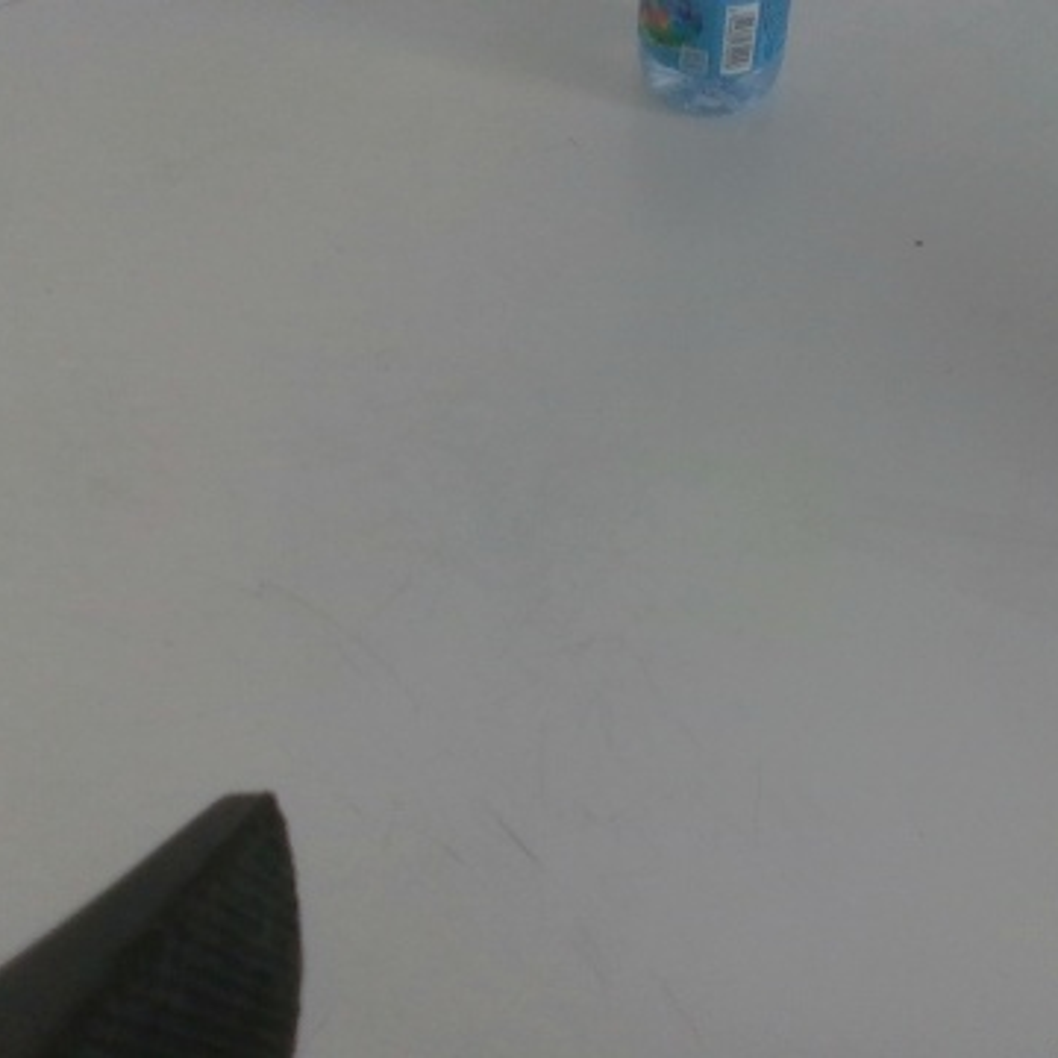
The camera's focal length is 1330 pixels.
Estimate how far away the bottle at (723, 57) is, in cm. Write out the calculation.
Real size ≈ 5.7 cm
Edge pixels: (642, 57), (780, 57)
Size in the image = 780 - 642 = 138 px
Depth = focal length × real size / size in the image = 1330 × 5.7 / 138 = 54.9 cm
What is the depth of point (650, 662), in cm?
42.3
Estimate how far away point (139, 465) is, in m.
0.458
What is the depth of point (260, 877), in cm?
10.6
